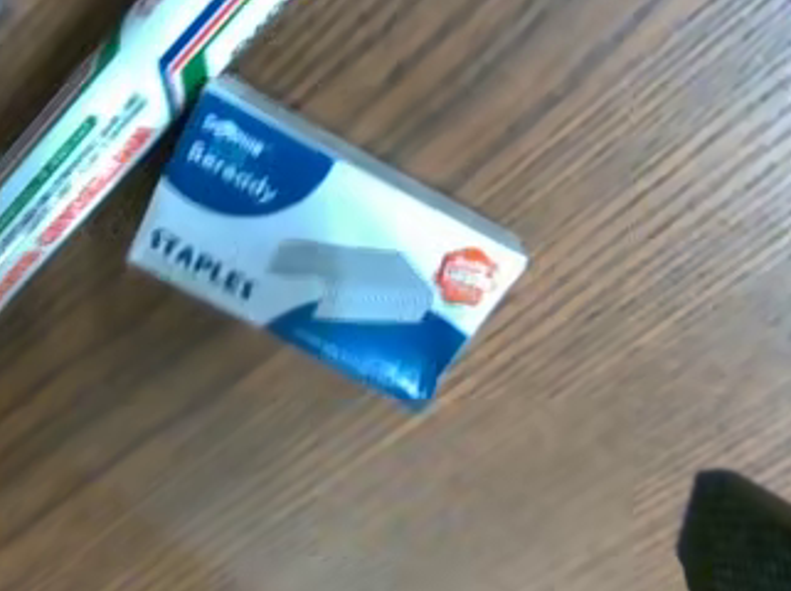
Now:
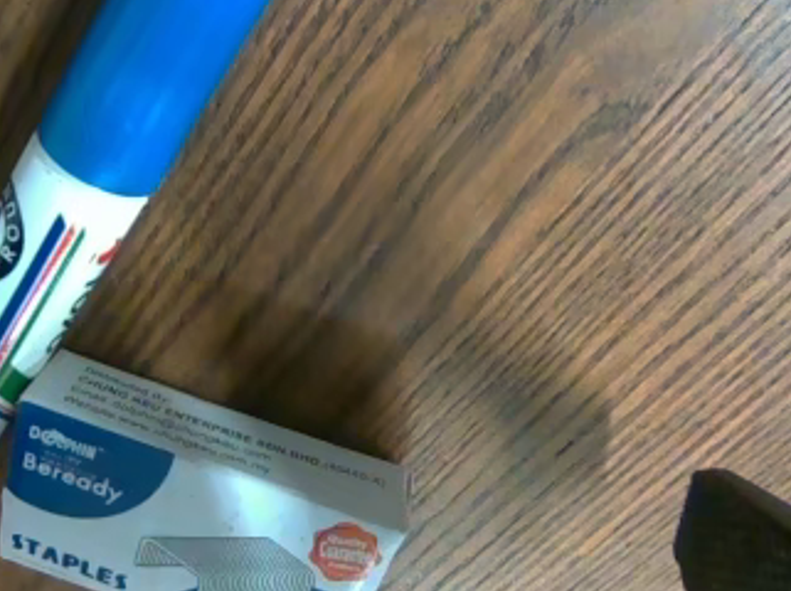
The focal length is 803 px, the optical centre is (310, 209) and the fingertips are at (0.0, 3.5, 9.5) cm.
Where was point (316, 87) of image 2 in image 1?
out of view
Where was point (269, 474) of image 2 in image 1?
[414, 193]
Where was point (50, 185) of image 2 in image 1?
out of view
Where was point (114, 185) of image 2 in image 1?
out of view
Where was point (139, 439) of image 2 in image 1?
[305, 142]
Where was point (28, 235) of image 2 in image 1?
out of view
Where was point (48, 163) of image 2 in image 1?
out of view
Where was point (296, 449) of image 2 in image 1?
[427, 191]
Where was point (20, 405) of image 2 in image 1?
[201, 96]
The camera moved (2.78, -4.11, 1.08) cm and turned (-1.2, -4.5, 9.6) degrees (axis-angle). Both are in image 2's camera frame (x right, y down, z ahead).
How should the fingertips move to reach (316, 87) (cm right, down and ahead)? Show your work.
Same point in image 1: out of view, so can't triangulate
Depth by eye ~ 9.5 cm
Right of the camera = (x - centre x) * depth / focal length = (316 - 310) * 9.5 / 803 = 0.1 cm
Down from the camera = (y - centre y) * depth / focal length = (87 - 209) * 9.5 / 803 = -1.4 cm
Offset = (right, down, depth) - fingertips = (0.1, -1.4, 9.5) - (0.0, 3.5, 9.5) = (0.1, -4.9, 0.0) cm
Would closing now pinch that exact spot? no
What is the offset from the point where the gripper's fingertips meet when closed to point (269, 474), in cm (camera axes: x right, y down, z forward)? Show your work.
Same point in image 1: (414, 193)
Lens distortion: small
Corrected for the turn = (414, 193) rotated by (1.2, 4.5, -9.6) degrees = (473, 153)
Parallax in y = 153 - 474 = -321 px
Pixels from centre = 153 - 209 = -56 px
Depth = (focal length * move down - pixels from centre * move ahead) / parallax = (803 * (-4.11) - (-56) * 1.08) / (-321) = (-3300.33 - (-60.48)) / (-321) = -3239.85 / (-321) = 10.1 cm
Right of the camera = (x - centre x) * depth / focal length = (269 - 310) * 10.1 / 803 = -0.5 cm
Down from the camera = (y - centre y) * depth / focal length = (474 - 209) * 10.1 / 803 = 3.3 cm
Offset = (right, down, depth) - fingertips = (-0.5, 3.3, 10.1) - (0.0, 3.5, 9.5) = (-0.5, -0.2, 0.6) cm
Would closing now pinch that exact spot? maybe
